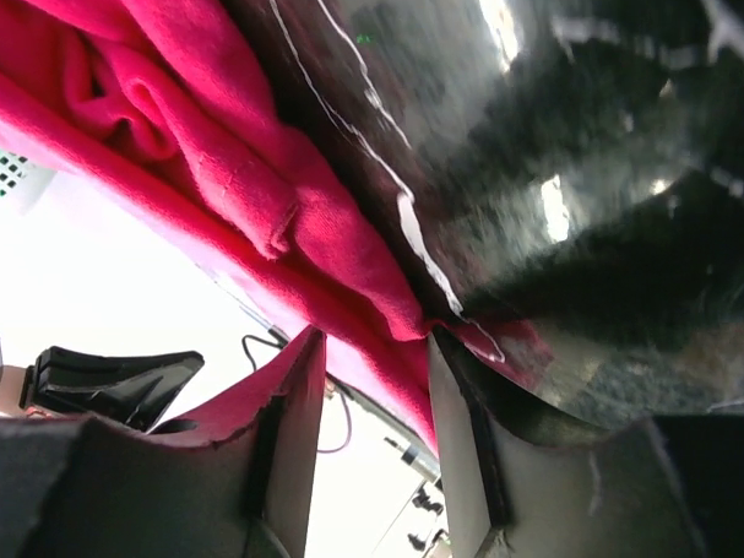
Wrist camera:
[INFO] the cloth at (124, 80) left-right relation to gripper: left
